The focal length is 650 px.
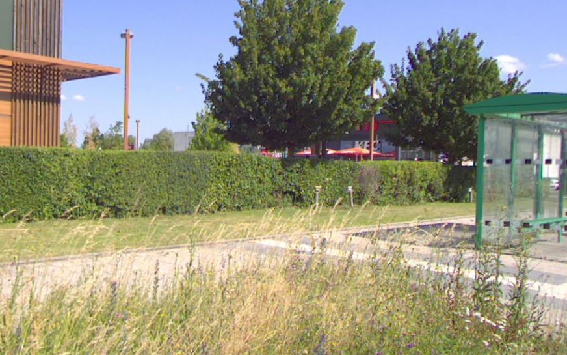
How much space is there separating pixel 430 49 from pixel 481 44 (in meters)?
1.86

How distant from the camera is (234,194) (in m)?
16.3

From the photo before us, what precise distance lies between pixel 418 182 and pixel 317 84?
8.37m

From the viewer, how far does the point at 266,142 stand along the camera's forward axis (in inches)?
754

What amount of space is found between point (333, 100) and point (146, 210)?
5.96 metres

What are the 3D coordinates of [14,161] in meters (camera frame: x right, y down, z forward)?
(-4.96, -0.29, 11.31)

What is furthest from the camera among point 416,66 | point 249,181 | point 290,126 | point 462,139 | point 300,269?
point 416,66

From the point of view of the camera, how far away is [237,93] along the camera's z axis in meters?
17.7

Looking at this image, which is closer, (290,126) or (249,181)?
(249,181)

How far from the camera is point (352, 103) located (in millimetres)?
17971

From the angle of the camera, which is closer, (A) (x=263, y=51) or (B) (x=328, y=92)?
(B) (x=328, y=92)

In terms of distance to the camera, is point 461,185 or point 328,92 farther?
point 461,185

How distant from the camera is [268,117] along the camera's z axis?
1758cm

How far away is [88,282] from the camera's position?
6.69 meters

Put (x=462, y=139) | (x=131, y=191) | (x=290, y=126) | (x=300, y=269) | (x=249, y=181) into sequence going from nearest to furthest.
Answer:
1. (x=300, y=269)
2. (x=131, y=191)
3. (x=249, y=181)
4. (x=290, y=126)
5. (x=462, y=139)

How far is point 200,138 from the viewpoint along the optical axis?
42.9m

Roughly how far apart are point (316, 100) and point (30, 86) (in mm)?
8224

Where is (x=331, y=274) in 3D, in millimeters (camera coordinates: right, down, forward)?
(377, 775, 5515)

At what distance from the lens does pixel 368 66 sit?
18842mm

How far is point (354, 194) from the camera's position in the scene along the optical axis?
757 inches

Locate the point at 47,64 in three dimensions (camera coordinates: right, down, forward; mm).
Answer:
(-6908, -3193, 18110)

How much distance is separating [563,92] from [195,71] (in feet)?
38.6

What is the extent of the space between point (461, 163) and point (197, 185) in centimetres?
1378
